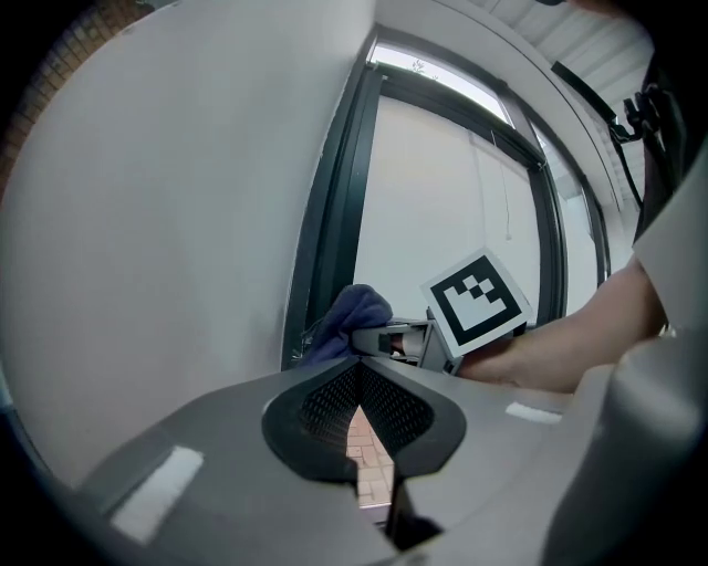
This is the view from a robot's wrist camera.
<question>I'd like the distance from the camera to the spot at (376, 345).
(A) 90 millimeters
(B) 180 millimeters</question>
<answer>(B)</answer>
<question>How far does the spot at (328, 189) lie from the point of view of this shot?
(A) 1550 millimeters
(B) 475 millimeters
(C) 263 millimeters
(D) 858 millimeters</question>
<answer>(C)</answer>
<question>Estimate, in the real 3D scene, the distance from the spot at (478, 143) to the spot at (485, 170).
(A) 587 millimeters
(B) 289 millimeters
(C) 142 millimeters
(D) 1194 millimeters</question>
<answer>(C)</answer>
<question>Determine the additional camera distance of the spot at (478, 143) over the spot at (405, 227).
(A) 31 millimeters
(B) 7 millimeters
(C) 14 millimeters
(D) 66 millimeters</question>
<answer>(D)</answer>
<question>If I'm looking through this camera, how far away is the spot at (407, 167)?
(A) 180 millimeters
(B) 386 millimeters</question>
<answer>(B)</answer>
